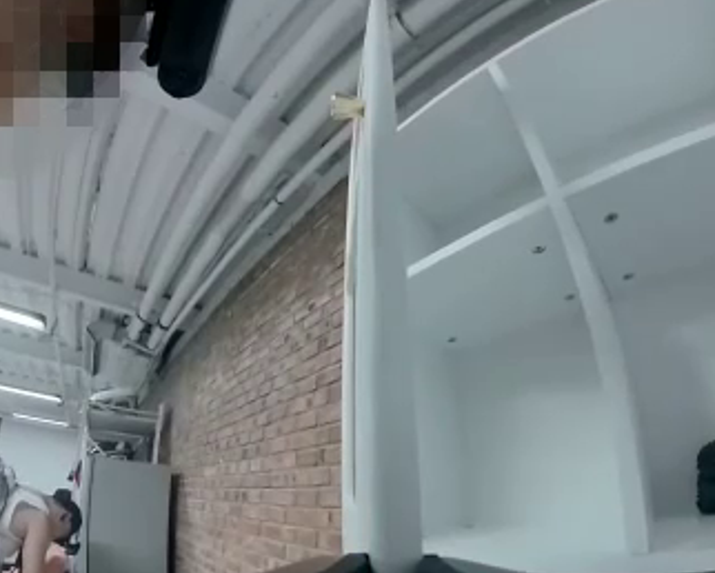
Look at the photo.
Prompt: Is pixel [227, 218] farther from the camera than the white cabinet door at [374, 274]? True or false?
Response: True.

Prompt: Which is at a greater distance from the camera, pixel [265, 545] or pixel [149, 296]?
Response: pixel [149, 296]

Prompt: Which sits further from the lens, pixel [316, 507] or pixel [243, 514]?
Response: pixel [243, 514]

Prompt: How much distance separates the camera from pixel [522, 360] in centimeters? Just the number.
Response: 47.5

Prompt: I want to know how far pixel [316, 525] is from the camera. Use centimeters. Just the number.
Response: 76.7

